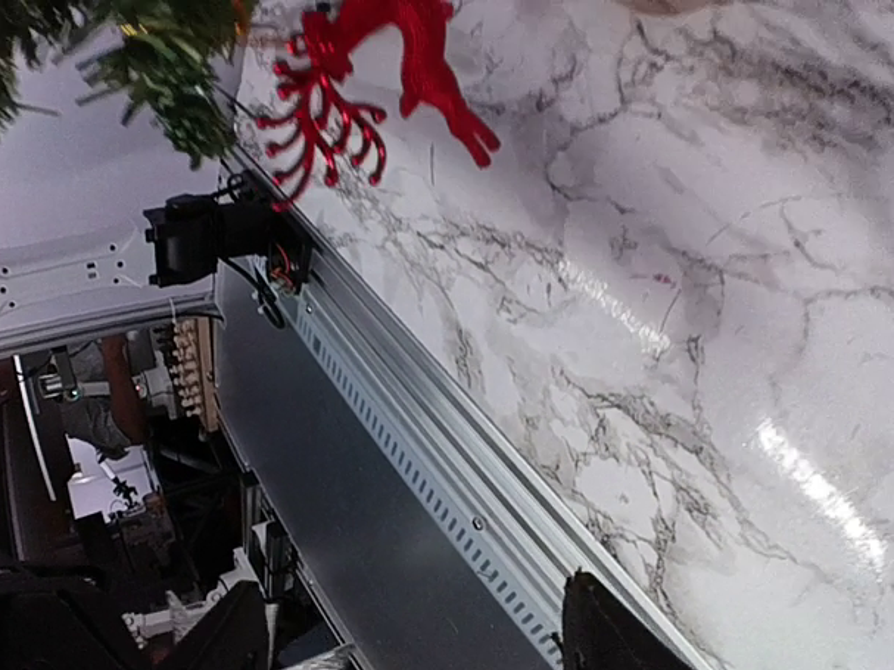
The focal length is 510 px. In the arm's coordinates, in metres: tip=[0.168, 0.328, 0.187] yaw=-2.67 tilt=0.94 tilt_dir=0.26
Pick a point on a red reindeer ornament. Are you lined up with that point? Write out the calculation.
Red reindeer ornament: at (326, 43)
Going straight down, the gripper lands at: (729, 394)
Error right in the picture ≈ -0.042 m
Error up in the picture ≈ 0.115 m
Picture right, in the arm's axes = (cos(yaw), sin(yaw)) = (cos(-2.67), sin(-2.67)) = (-0.891, -0.454)
Picture up, in the arm's axes = (-sin(yaw), cos(yaw)) = (0.454, -0.891)
Move = error right · picture right + error up · picture up = -0.042 · (-0.891, -0.454) + 0.115 · (0.454, -0.891) = (0.090, -0.083) m
New position = tip + move = (0.168, 0.328) + (0.090, -0.083) = (0.258, 0.245) m
Distance to move = √(0.090² + (-0.083)²) = 0.122 m
Lined up (within 0.02 m)? 0.122 ≥ 0.02, so no
